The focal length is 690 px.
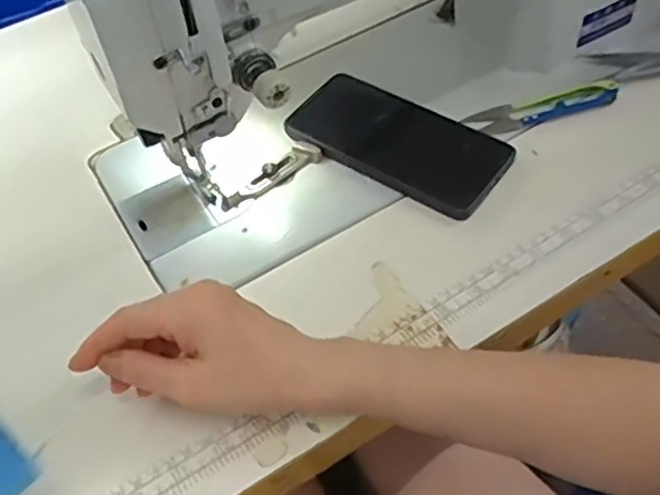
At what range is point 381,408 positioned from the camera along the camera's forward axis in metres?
0.362

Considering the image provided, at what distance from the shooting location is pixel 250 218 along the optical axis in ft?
1.609

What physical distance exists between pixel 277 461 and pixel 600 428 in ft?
0.555

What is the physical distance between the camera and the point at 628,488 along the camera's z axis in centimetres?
35.6

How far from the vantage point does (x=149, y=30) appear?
0.354 m

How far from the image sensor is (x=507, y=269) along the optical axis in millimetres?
448

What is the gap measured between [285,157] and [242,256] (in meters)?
0.084

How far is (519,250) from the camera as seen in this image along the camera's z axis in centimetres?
45.6

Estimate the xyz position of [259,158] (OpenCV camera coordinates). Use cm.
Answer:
(-5.2, -6.6, 51.0)

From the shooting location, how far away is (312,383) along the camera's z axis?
1.183 ft

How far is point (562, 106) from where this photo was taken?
1.745 feet

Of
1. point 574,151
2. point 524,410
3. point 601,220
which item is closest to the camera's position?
point 524,410

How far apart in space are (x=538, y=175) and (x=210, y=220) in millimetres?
243

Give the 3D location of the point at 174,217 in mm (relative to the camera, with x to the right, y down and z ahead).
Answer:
(-112, -22, 496)

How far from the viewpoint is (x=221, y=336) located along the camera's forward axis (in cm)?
35.6

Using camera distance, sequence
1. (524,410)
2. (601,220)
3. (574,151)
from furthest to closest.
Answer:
(574,151) > (601,220) > (524,410)

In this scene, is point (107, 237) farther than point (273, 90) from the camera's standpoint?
Yes

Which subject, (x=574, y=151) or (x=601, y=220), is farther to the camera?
(x=574, y=151)

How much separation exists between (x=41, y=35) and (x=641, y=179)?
46.5 centimetres

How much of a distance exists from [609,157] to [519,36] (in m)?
0.116

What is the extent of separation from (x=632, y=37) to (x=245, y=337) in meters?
0.421

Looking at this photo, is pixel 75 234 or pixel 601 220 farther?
pixel 75 234

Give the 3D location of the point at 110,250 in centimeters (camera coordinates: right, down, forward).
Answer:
(-16.8, 0.2, 52.8)
